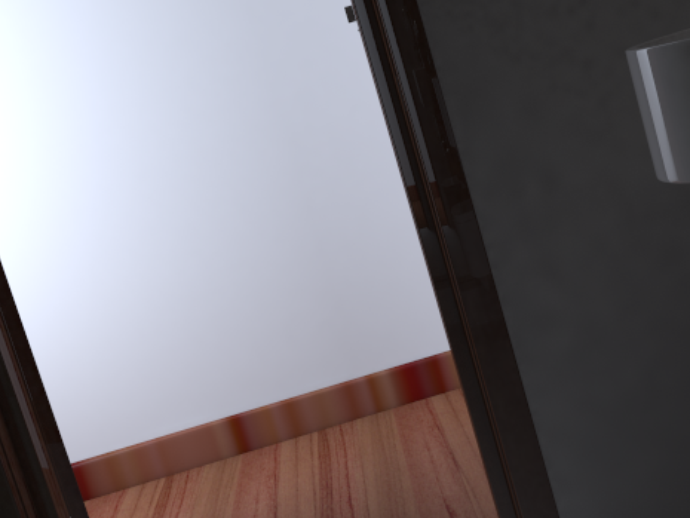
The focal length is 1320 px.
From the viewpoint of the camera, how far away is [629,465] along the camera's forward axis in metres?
2.13

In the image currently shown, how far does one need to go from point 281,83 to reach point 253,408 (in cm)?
90

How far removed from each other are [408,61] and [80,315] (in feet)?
6.17

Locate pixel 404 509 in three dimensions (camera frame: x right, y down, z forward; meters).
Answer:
(0.13, 0.54, 2.84)

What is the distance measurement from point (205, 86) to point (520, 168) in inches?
66.9

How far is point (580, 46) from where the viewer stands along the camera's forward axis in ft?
6.69

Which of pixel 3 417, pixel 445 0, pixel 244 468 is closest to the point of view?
pixel 445 0

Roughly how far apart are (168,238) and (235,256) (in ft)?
0.60

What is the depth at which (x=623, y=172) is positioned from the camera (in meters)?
2.07

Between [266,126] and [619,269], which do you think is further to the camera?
[266,126]

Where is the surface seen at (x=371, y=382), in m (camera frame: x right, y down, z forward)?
(0.08, 0.34, 3.69)

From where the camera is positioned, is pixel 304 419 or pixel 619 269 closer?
pixel 619 269

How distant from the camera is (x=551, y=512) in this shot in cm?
213

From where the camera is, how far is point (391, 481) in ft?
10.1

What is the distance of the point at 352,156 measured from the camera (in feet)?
11.9

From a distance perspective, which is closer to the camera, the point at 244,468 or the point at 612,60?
the point at 612,60

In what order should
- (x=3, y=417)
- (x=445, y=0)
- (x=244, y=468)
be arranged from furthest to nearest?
(x=244, y=468) → (x=3, y=417) → (x=445, y=0)

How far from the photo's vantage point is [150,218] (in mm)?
3643

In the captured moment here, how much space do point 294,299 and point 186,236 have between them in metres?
0.34

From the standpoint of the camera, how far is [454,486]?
289 centimetres

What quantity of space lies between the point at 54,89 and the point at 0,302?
1.47m

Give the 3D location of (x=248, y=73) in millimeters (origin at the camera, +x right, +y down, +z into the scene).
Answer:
(-256, -498, 3600)

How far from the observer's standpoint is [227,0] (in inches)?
141
